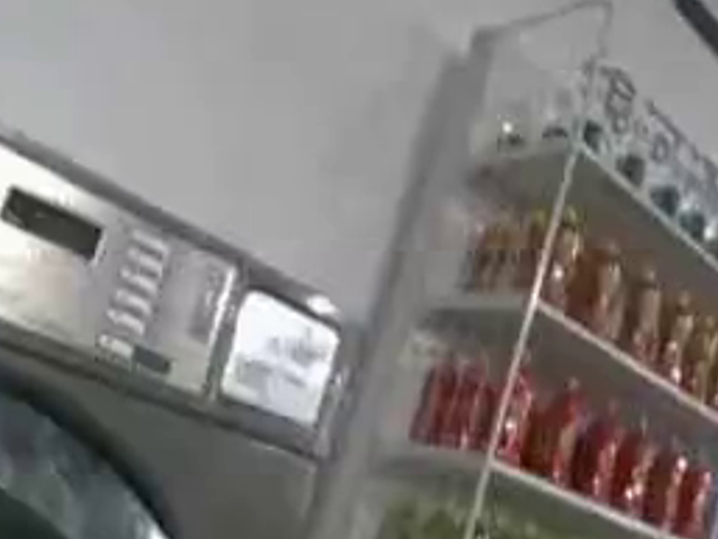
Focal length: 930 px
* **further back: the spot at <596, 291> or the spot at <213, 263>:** The spot at <596, 291>.
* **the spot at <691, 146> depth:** 2.8 meters.
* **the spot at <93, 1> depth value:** 1.6 meters.
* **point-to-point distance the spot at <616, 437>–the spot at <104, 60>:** 1.3 meters.
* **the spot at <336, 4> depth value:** 1.9 meters.
